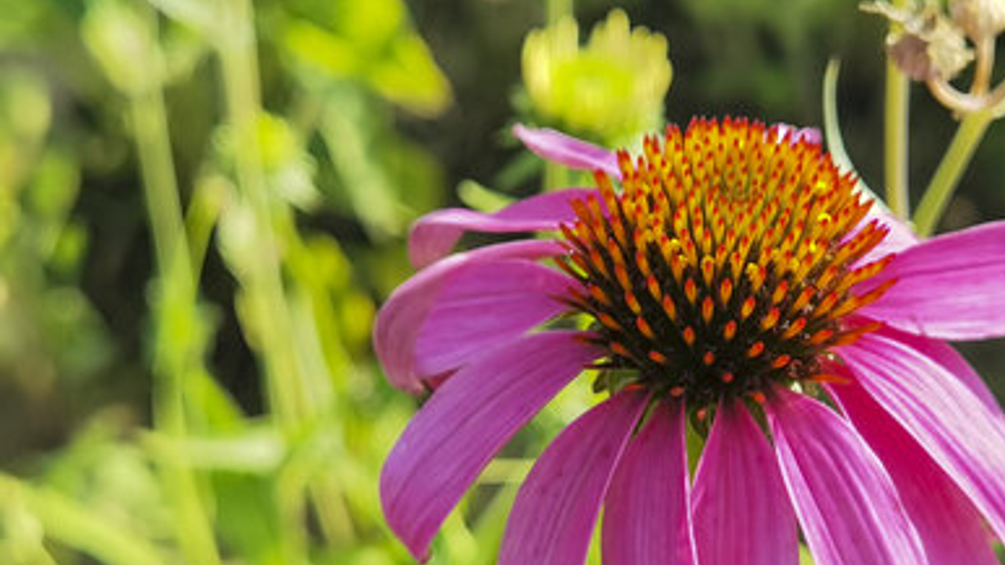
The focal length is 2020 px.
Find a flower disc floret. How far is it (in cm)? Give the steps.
Position in the image: (725, 261)
Edge pixels: (579, 282), (883, 235)
Span in the image = √((883 - 579)² + (282 - 235)²) = 308 px
Physical span ≈ 3.4 cm
Distance from the camera = focal length · physical span / span in the image = 2020 · 3.4 / 308 = 22.3 cm
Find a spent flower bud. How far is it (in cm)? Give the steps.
Position in the image: (922, 42)
Edge pixels: (868, 3), (959, 71)
Span in the image = √((959 - 868)² + (71 - 3)²) = 114 px
Physical span ≈ 1.2 cm
Distance from the camera = focal length · physical span / span in the image = 2020 · 1.2 / 114 = 21.3 cm
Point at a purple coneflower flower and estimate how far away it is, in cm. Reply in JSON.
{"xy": [766, 391], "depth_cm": 21.5}
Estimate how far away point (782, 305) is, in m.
0.217
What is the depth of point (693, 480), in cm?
20.8
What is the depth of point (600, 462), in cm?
20.7
